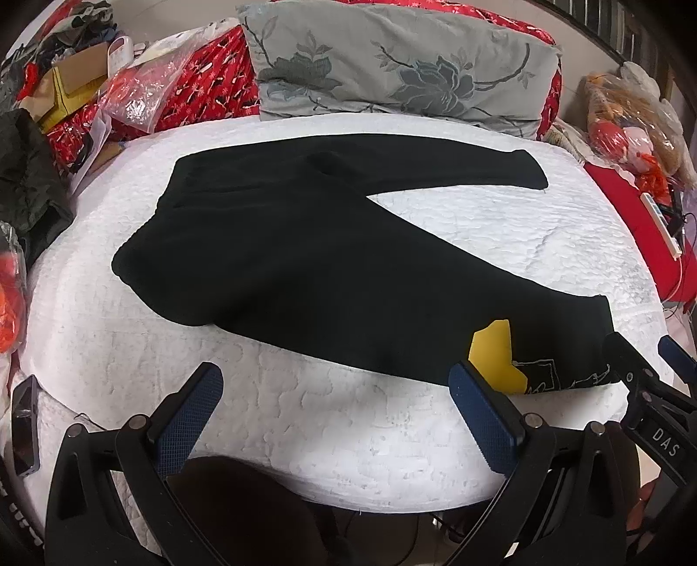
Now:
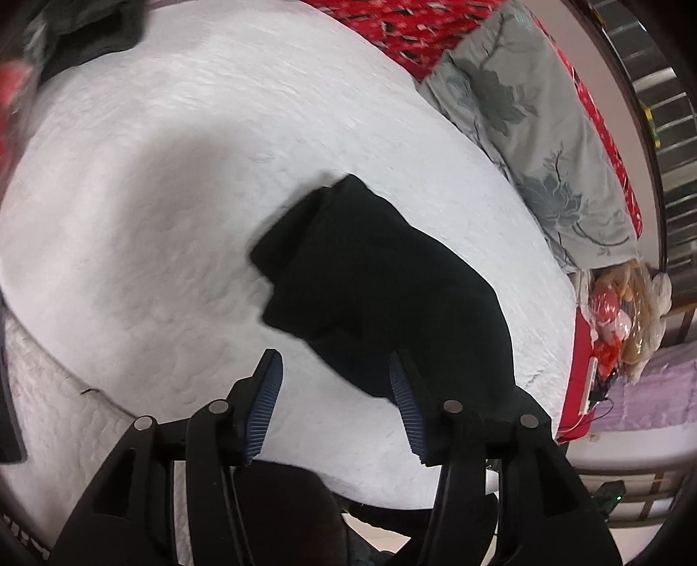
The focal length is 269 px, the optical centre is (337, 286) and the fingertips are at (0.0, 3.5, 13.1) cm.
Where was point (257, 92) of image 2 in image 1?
[129, 203]
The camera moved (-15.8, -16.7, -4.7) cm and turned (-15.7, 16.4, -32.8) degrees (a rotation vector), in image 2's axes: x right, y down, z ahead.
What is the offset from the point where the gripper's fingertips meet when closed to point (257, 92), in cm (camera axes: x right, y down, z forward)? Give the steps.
Same point in image 1: (129, 203)
Lens distortion: too large to triangulate
Depth by eye: about 19.5 cm
Right of the camera: about -7.5 cm
Down from the camera: about -18.1 cm
From the fingertips = (right, down, depth) - fingertips = (-7.5, -18.1, 19.5) - (0.0, 3.5, 13.1) = (-7.5, -21.6, 6.4) cm
Between the fingers? no
